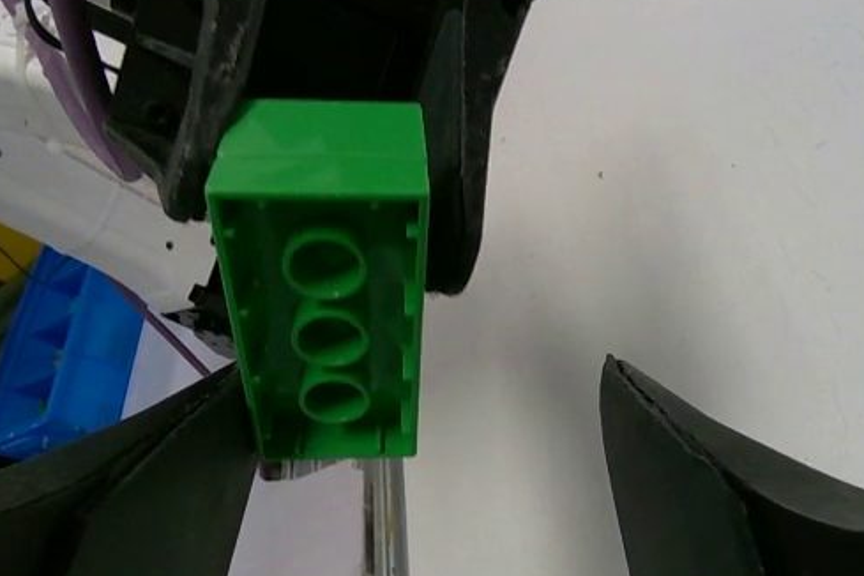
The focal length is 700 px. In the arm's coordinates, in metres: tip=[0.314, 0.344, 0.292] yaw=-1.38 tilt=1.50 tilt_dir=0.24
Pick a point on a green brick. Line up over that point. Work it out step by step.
Green brick: at (315, 182)
Where the gripper would land: (434, 371)
Offset right in the image ≈ 0.023 m (measured in the arm's xy plane; from this camera angle, the point appears left of the landing spot)
Offset up in the image ≈ -0.001 m
Image right, in the arm's axes = (cos(yaw), sin(yaw)) = (cos(-1.38), sin(-1.38)) = (0.190, -0.982)
Image up, in the arm's axes = (-sin(yaw), cos(yaw)) = (0.982, 0.190)
Move = offset right · image right + offset up · image up = 0.023 · (0.190, -0.982) + (-0.001) · (0.982, 0.190) = (0.003, -0.023) m
New position = tip + move = (0.314, 0.344) + (0.003, -0.023) = (0.317, 0.321) m
Distance to move = √(0.003² + (-0.023)²) = 0.023 m
Already lined up (within 0.02 m)? 0.023 ≥ 0.02, so no
